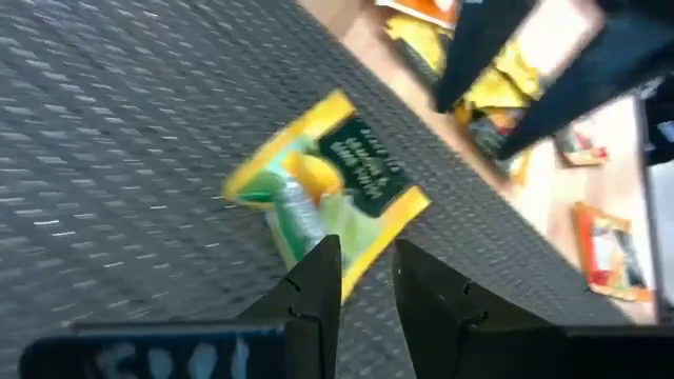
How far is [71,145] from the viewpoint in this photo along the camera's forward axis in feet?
0.343

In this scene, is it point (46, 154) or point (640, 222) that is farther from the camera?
point (640, 222)

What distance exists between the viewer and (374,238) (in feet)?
0.463

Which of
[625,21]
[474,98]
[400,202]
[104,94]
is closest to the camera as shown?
[625,21]

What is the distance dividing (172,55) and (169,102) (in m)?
0.020

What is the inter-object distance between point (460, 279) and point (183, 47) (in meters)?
0.129

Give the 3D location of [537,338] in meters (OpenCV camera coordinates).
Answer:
(0.025, 0.018, 0.042)

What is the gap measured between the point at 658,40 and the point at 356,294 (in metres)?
0.123

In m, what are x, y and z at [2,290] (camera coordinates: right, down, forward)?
(-0.088, 0.025, 0.088)

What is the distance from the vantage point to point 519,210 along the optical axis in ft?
0.711

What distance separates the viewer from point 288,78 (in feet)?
0.506

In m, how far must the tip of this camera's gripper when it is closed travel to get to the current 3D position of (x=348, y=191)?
0.038

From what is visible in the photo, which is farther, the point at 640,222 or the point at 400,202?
the point at 640,222

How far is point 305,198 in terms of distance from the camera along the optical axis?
13.0 centimetres

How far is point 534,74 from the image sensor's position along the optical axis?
263 millimetres

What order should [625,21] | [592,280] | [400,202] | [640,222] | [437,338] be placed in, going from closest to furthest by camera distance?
[437,338], [625,21], [400,202], [592,280], [640,222]

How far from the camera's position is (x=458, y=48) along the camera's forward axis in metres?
0.132

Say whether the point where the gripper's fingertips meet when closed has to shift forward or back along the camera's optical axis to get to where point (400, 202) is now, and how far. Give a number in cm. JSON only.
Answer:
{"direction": "forward", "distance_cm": 4.3}

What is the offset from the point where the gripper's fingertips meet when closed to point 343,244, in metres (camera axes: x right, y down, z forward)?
(-0.009, 0.001, 0.023)

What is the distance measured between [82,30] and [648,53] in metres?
0.174

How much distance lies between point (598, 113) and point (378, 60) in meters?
0.279

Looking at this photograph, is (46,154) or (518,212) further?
(518,212)

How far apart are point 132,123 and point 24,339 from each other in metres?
0.068

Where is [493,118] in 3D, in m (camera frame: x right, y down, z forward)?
(0.101, -0.049, 0.223)

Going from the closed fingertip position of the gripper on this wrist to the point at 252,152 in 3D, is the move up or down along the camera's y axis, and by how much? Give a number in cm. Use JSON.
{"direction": "up", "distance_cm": 3.5}

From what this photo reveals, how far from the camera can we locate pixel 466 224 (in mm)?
187

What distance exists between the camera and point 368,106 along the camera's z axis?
6.90 inches
